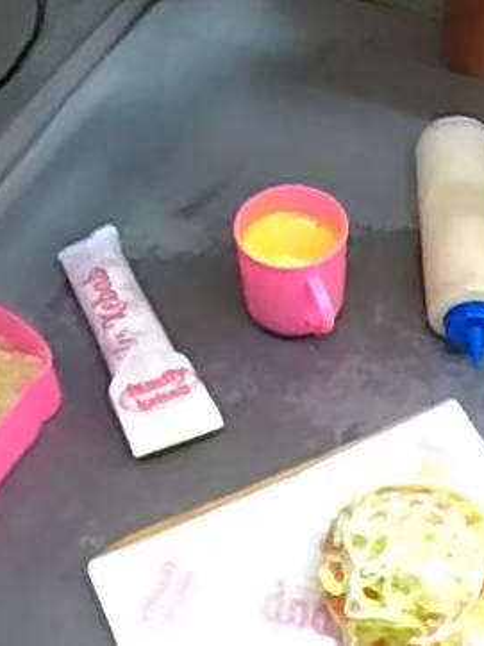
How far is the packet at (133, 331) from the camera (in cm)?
71.6
